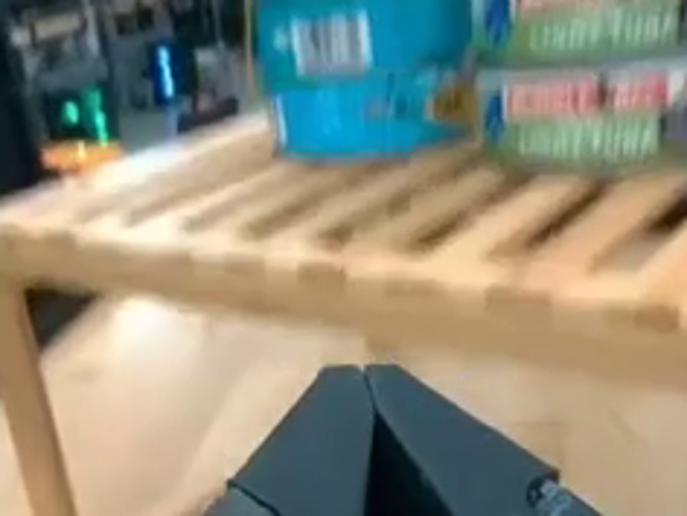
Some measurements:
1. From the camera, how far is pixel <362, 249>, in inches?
approx. 10.2 in
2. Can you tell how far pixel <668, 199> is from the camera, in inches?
approx. 10.6 in
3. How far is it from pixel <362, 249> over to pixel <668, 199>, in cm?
approx. 8.7 cm
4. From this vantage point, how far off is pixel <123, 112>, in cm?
approx. 553.8 cm
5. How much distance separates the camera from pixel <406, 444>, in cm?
approx. 8.5 cm
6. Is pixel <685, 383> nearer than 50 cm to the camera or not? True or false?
true
